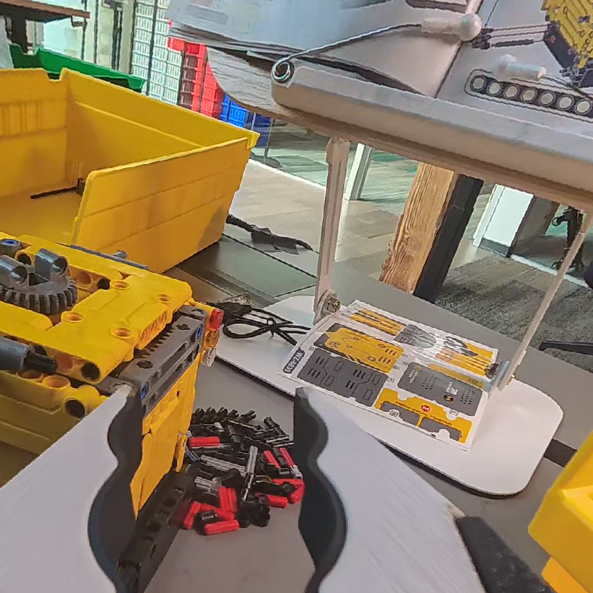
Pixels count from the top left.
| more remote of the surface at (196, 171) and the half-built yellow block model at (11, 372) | The surface at (196, 171) |
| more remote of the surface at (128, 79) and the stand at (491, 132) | The surface at (128, 79) |
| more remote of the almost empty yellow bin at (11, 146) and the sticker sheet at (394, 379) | The almost empty yellow bin |
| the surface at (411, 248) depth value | 277.0 centimeters |
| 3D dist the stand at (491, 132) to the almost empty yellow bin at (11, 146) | 44.1 centimeters |
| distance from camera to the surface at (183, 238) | 51.8 centimeters |
